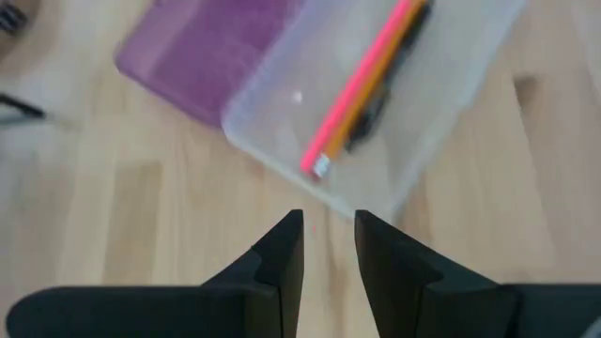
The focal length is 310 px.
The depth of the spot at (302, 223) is 9 centimetres.
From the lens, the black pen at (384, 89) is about 22 centimetres away.
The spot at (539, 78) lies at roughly 21 centimetres from the camera.
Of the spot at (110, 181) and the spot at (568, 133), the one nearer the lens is the spot at (568, 133).
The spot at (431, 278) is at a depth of 6 centimetres.
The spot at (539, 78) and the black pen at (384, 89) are 11 centimetres apart.
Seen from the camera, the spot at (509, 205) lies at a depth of 19 centimetres.
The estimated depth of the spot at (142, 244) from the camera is 24 centimetres.
